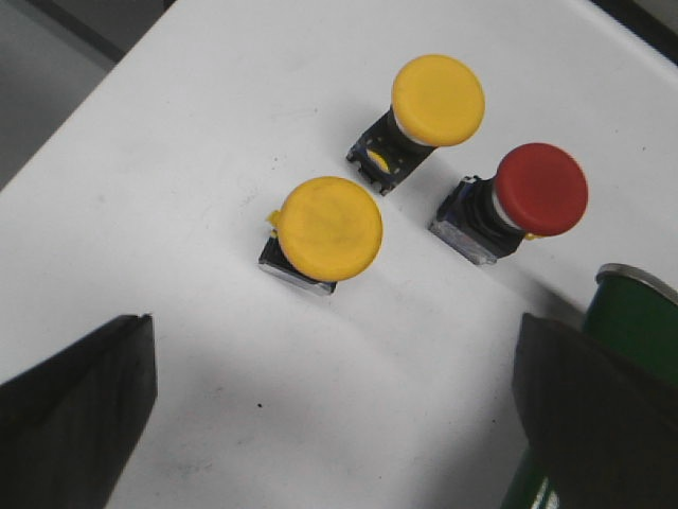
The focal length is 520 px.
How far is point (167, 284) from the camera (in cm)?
23.8
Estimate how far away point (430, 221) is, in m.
0.273
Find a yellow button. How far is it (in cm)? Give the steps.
Pixel: (436, 95)
Edge pixels: (392, 100), (483, 100)
Size in pixels = 483 - 392 = 91 px
Actual size ≈ 3.7 cm
Distance = focal length · actual size / size in pixels = 520 · 3.7 / 91 = 21.1 cm
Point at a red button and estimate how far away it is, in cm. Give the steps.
Pixel: (540, 182)
Edge pixels: (507, 154), (575, 222)
Size in pixels = √((575 - 507)² + (222 - 154)²) = 96 px
Actual size ≈ 3.7 cm
Distance = focal length · actual size / size in pixels = 520 · 3.7 / 96 = 20.0 cm
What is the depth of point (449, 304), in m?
0.266
